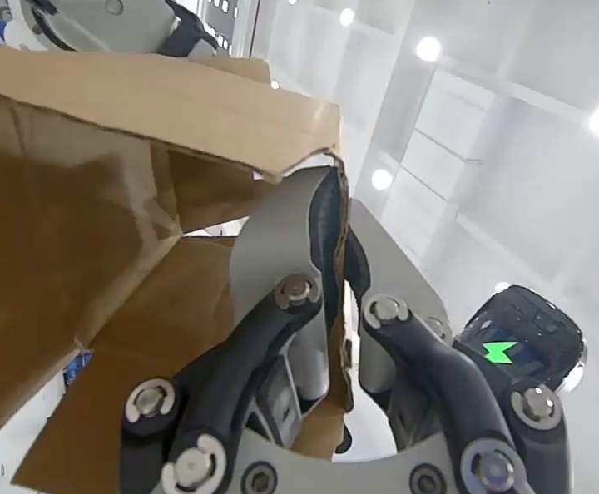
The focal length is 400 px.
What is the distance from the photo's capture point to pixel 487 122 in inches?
305.32

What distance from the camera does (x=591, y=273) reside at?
663.7cm

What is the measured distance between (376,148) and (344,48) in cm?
298.0

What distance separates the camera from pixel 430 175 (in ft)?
28.595

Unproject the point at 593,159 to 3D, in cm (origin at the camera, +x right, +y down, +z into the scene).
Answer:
(523.9, -153.2, 639.4)

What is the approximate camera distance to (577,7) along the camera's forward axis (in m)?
6.070

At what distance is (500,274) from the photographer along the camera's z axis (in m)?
7.963

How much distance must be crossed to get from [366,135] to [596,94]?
16.152 feet

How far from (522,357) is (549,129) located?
26.736ft

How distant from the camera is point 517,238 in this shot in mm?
7675

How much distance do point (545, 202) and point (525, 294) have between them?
26.225 feet

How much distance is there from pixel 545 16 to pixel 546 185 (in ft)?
10.587

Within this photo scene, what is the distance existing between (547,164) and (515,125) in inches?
40.96

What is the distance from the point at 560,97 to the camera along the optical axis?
6684 millimetres

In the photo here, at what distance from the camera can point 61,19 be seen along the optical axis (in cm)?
19.9

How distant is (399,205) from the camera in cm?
921.0

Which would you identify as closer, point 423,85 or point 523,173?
point 523,173

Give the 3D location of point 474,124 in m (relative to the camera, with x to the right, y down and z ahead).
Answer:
(3.754, -2.617, 7.996)

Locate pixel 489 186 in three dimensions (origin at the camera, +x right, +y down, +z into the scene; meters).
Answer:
(4.067, -1.270, 8.075)
